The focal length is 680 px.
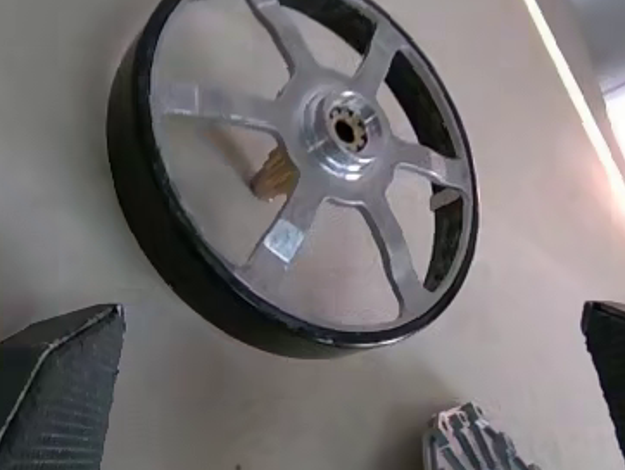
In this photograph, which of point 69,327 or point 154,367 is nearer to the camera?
point 69,327

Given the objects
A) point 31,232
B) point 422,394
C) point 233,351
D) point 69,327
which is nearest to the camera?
point 69,327

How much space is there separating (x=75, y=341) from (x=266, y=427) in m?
0.06

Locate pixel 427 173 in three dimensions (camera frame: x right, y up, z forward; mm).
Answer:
(25, 13, 148)

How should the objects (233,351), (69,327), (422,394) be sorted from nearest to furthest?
1. (69,327)
2. (233,351)
3. (422,394)

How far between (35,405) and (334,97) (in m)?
0.09

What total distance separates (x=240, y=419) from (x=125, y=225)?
0.138 ft

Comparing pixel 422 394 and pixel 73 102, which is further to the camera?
pixel 422 394

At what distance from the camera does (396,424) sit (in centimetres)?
16.4

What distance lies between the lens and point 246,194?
15.1 cm

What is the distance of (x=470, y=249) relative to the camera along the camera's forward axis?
0.481 feet

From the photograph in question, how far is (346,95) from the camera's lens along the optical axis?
0.14m

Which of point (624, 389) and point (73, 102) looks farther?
point (73, 102)

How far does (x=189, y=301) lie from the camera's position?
0.12 meters

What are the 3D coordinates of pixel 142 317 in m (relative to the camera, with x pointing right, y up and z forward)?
(-0.030, -0.015, 0.118)

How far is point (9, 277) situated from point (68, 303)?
1.0 centimetres

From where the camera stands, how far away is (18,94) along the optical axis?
0.12 metres

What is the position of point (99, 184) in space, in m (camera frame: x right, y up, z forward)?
(-0.039, 0.009, 0.122)

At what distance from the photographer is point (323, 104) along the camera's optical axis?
0.432ft

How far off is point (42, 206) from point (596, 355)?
0.294 feet

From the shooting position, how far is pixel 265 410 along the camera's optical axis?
132 mm

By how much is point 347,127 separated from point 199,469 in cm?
7.0

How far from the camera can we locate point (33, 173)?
0.11 metres
